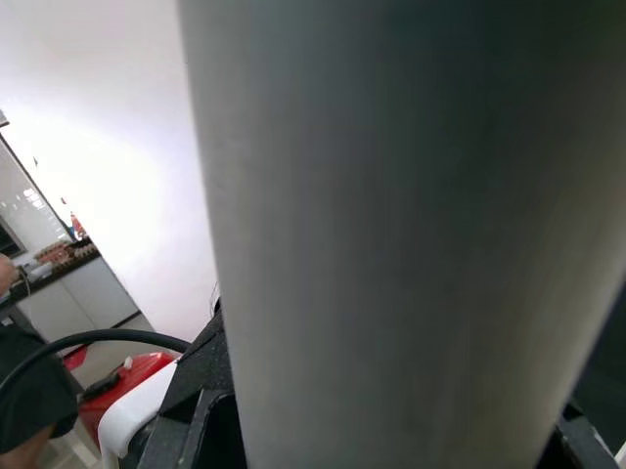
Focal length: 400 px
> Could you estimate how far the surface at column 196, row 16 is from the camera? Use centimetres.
4.6cm
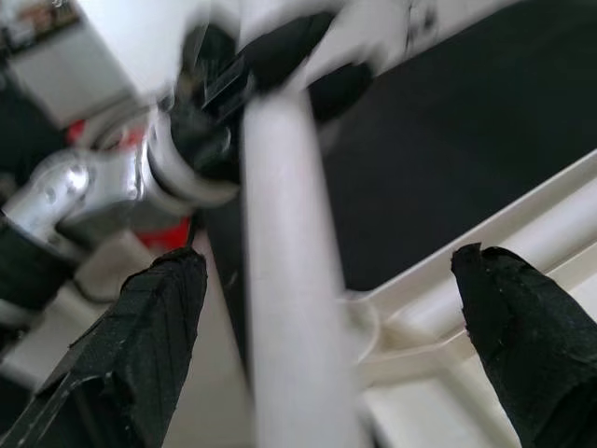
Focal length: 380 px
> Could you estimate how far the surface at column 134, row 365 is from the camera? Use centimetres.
6.4cm
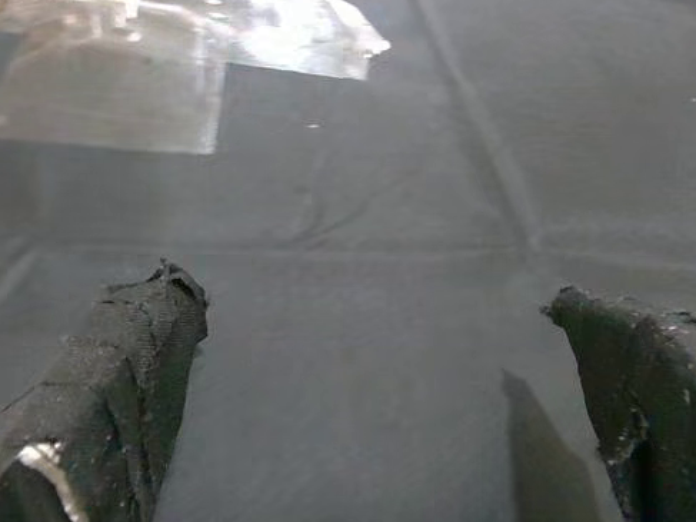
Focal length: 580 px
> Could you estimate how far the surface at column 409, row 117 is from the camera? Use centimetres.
19.3cm
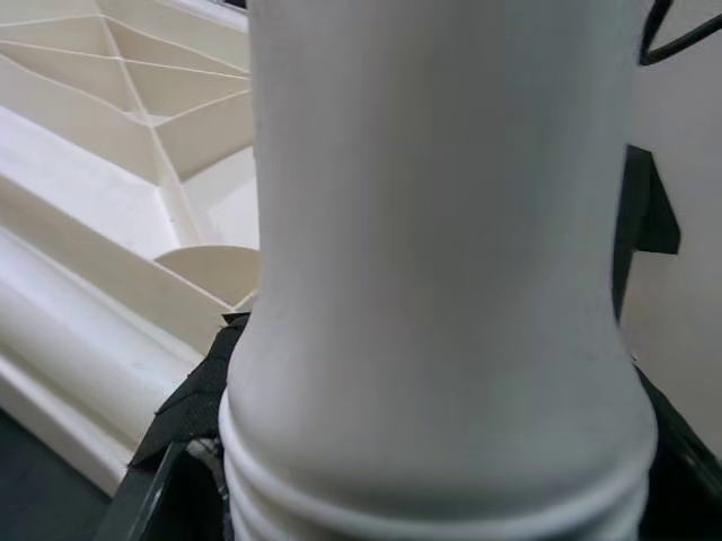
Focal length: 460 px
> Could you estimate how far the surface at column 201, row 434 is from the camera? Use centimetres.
6.2cm
